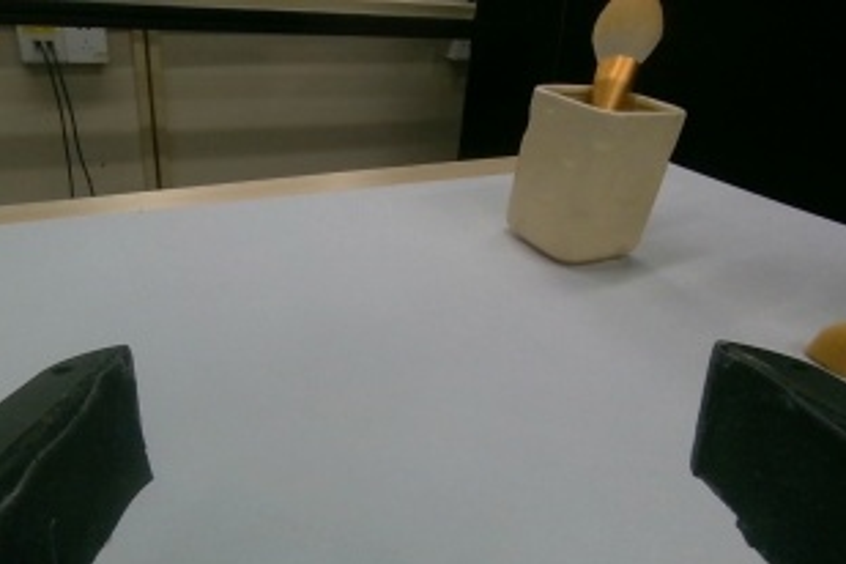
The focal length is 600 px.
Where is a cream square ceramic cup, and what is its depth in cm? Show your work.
Pixel: (595, 151)
Edges: (572, 260), (607, 111)
Size in the image = sqrt((607 - 572)^2 + (260 - 111)^2) = 153 px
Actual size: about 10.1 cm
Distance from the camera = focal length * actual size / size in the image = 600 * 10.1 / 153 = 39.6 cm
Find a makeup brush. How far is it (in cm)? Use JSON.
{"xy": [617, 28], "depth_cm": 40.6}
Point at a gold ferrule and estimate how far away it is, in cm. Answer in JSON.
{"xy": [614, 67], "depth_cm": 40.6}
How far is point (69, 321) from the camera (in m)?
0.312
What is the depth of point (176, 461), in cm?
23.8
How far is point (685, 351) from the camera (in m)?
0.344
